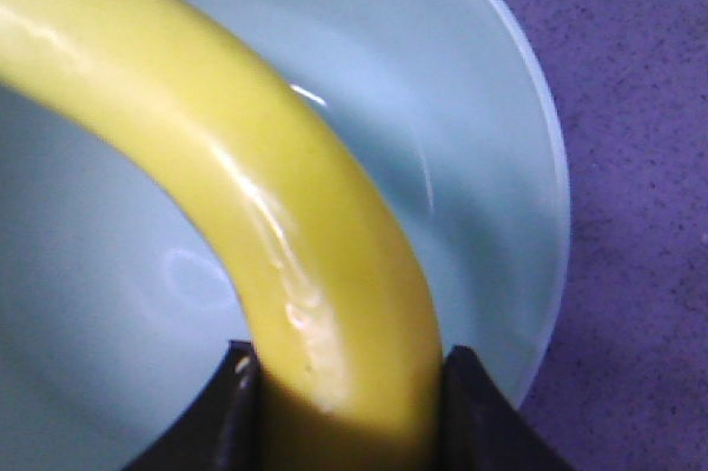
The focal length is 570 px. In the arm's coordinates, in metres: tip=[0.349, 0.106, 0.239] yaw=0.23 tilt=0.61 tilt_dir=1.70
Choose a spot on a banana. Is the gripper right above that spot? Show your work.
Banana: at (75, 32)
Spot straight below the gripper: (339, 383)
Error right in the image ≈ -0.041 m
Error up in the image ≈ 0.054 m
Image right, in the arm's axes = (cos(yaw), sin(yaw)) = (cos(0.23), sin(0.23)) = (0.974, 0.228)
Image up, in the arm's axes = (-sin(yaw), cos(yaw)) = (-0.228, 0.974)
Move = error right × image right + error up × image up = -0.041 × (0.974, 0.228) + 0.054 × (-0.228, 0.974) = (-0.052, 0.043) m
Goal = tip + move = (0.349, 0.106) + (-0.052, 0.043) = (0.297, 0.149) m
Length of the move = √((-0.052)² + 0.043²) = 0.067 m
Lined up (within 0.02 m)? 0.067 ≥ 0.02, so no
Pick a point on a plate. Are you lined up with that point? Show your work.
Plate: at (97, 309)
Spot straight below the gripper: (339, 383)
Error right in the image ≈ -0.080 m
Error up in the image ≈ 0.027 m
Image right, in the arm's axes = (cos(yaw), sin(yaw)) = (cos(0.23), sin(0.23)) = (0.974, 0.228)
Image up, in the arm's axes = (-sin(yaw), cos(yaw)) = (-0.228, 0.974)
Move = error right × image right + error up × image up = -0.080 × (0.974, 0.228) + 0.027 × (-0.228, 0.974) = (-0.084, 0.008) m
Goal = tip + move = (0.349, 0.106) + (-0.084, 0.008) = (0.265, 0.114) m
Length of the move = √((-0.084)² + 0.008²) = 0.084 m
Lined up (within 0.02 m)? 0.084 ≥ 0.02, so no
